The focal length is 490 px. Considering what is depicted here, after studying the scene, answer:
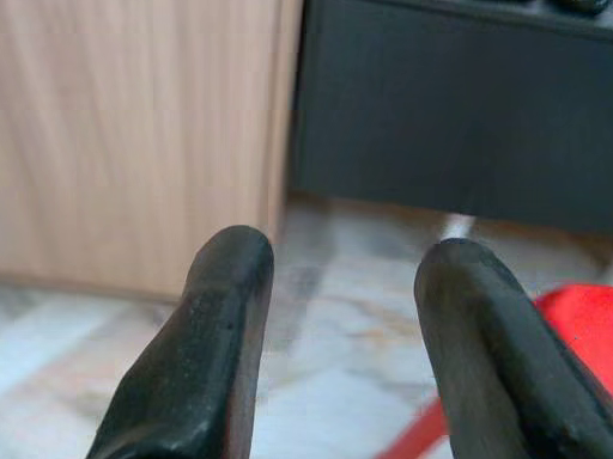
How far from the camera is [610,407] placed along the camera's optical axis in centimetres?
5.9

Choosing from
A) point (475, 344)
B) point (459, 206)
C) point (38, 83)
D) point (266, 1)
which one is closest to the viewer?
point (475, 344)

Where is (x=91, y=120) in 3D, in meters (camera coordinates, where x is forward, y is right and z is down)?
(0.605, -0.264, -0.134)

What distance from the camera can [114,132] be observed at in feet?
2.014

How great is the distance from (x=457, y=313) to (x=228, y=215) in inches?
24.64

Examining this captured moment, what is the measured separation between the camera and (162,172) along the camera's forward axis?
65.0 centimetres

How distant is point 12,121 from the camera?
0.614 metres

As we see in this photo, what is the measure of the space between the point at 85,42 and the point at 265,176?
254 mm

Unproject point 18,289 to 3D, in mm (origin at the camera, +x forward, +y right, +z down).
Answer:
(895, -530, 112)

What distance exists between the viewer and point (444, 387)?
0.092 m

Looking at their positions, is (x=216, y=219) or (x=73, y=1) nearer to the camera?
(x=73, y=1)

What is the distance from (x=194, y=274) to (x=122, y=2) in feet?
1.700

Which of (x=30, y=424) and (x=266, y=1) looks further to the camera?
(x=30, y=424)

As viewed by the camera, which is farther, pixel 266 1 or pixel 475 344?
pixel 266 1

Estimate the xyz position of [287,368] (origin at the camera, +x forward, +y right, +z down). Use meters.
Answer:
(0.841, -0.033, 0.242)

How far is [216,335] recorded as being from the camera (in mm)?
65

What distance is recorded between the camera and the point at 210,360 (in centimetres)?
6.1

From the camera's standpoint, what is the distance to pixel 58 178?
2.195ft

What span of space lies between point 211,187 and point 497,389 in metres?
0.619

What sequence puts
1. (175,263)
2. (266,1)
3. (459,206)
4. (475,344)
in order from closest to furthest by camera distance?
(475,344) < (266,1) < (175,263) < (459,206)

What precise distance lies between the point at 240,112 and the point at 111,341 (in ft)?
1.607

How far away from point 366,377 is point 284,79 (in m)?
0.532

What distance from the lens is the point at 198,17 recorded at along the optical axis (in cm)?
51.6
